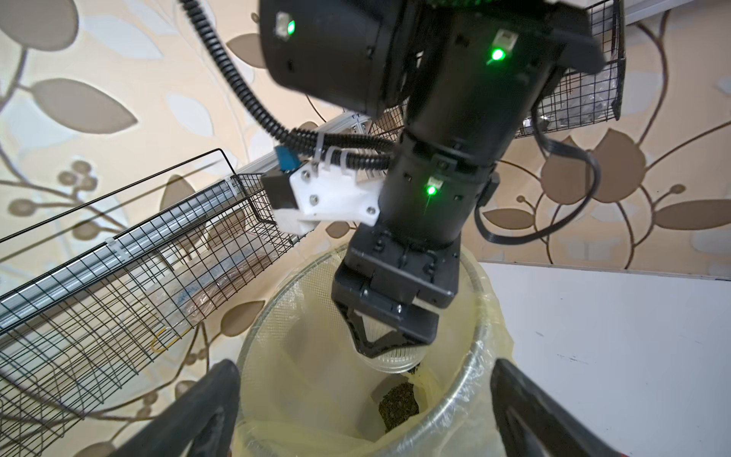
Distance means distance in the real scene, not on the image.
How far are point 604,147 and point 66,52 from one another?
0.81 meters

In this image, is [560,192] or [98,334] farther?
[560,192]

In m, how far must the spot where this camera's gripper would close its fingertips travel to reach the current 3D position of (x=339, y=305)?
0.09

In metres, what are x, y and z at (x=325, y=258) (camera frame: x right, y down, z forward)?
(-0.059, 0.042, 0.381)

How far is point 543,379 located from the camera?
1.297 feet

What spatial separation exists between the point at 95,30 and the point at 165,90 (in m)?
0.09

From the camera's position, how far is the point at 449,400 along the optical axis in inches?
6.42

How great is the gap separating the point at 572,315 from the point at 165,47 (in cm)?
78.3

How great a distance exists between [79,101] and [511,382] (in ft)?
1.70

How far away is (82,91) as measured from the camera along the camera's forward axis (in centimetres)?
32.8

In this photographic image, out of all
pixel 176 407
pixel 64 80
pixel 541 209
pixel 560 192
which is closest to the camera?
pixel 176 407

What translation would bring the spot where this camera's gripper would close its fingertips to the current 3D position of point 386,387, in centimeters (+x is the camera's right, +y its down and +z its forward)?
(3.7, 21.0, 35.2)

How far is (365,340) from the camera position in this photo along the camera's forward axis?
0.661 feet

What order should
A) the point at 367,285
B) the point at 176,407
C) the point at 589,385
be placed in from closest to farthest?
1. the point at 176,407
2. the point at 367,285
3. the point at 589,385

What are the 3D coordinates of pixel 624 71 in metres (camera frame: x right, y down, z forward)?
(0.286, -0.163, 0.282)

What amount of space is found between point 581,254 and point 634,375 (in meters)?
0.28

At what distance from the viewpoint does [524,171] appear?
54.9cm

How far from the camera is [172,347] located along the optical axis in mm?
392

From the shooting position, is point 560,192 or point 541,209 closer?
point 560,192

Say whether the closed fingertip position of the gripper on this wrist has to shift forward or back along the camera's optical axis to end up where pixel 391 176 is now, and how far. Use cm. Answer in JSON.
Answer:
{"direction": "forward", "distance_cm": 6.8}

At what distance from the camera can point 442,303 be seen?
15.4 centimetres

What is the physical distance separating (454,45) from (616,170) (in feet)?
1.77

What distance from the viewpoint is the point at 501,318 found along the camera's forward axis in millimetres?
203

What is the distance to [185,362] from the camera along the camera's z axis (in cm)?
40.3

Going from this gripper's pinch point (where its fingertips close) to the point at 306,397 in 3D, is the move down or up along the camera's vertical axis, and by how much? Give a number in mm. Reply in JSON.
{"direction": "down", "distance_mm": 145}

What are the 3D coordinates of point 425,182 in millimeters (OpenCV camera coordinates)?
(35, -25, 149)

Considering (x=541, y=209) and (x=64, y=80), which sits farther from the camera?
(x=541, y=209)
